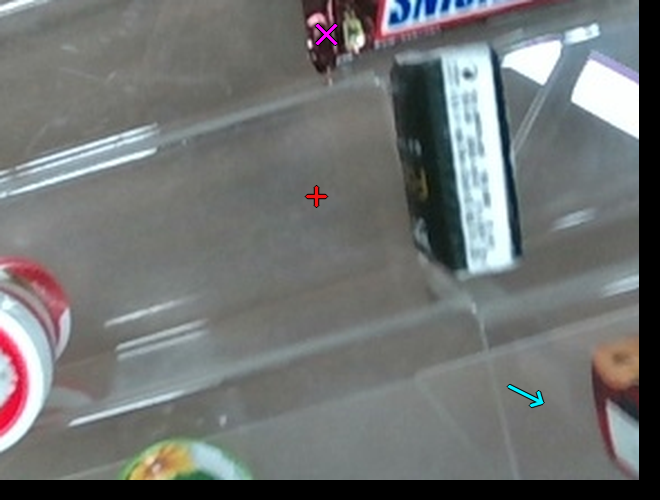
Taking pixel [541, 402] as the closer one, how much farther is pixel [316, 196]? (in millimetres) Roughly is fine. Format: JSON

{"answer_mm": 127}

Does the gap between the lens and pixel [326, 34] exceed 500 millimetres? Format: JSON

{"answer": false}

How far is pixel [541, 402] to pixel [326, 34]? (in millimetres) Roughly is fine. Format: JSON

{"answer_mm": 183}

